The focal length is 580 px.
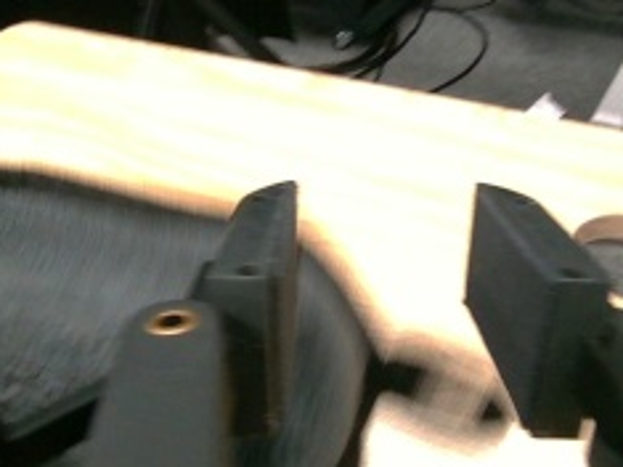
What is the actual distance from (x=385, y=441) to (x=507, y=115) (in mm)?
203

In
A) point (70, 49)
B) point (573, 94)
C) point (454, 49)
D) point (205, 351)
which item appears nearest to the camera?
point (205, 351)

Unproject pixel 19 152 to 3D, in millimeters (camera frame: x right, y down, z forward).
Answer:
(-196, -55, 394)

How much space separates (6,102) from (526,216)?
0.457m

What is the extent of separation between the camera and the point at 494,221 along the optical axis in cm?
8.8

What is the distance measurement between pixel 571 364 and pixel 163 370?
51 mm

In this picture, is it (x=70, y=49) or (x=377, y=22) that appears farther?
(x=377, y=22)

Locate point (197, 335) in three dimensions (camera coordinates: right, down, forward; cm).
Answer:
(-1.3, 1.2, 6.7)

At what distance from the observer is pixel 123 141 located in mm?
380

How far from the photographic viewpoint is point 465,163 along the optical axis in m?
0.306

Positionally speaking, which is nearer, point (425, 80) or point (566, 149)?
point (566, 149)

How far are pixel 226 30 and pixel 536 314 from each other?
148.9 cm

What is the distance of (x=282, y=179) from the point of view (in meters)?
0.325

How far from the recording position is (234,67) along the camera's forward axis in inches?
16.49

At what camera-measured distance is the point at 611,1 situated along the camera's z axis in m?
1.538

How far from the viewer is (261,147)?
348mm

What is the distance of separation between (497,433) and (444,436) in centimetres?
1.9

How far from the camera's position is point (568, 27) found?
1487 millimetres

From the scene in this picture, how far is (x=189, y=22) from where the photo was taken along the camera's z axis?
1435 millimetres

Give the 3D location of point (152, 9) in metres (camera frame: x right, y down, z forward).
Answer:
(-0.386, -0.547, 1.400)

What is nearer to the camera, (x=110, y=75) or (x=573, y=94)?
(x=110, y=75)

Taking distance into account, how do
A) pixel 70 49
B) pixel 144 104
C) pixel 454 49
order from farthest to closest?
1. pixel 454 49
2. pixel 70 49
3. pixel 144 104
